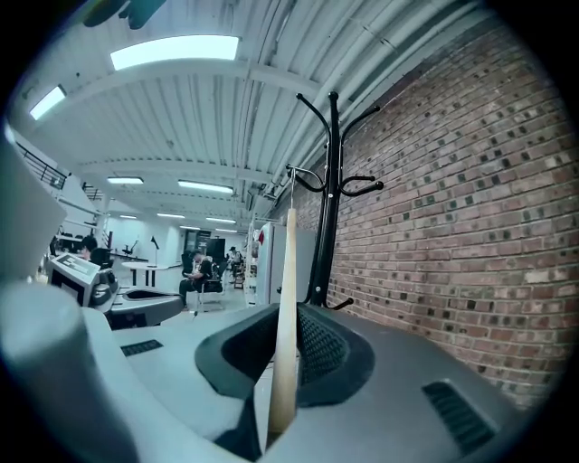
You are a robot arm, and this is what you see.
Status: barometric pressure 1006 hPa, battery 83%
Tell me which of the rack near column 330, row 181 and pixel column 215, row 212 sits nearer to the lens.
Answer: The rack near column 330, row 181
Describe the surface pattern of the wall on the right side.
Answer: It is a brick pattern of reddish-brown bricks with scattered darker ones and lighter mortar lines.
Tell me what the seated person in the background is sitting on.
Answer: The person is sitting on a chair.
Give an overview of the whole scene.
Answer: This is a wide fisheye view of a bright indoor workspace with a white ribbed ceiling and rectangular lights. A black coat stand rises near a brick wall on the right, and a pale, tapered wooden-looking object stands upright in front of the camera between the gripper's dark pads. Desks, equipment and a seated person are visible in the background on the left.
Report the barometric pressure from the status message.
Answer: 1006 hPa
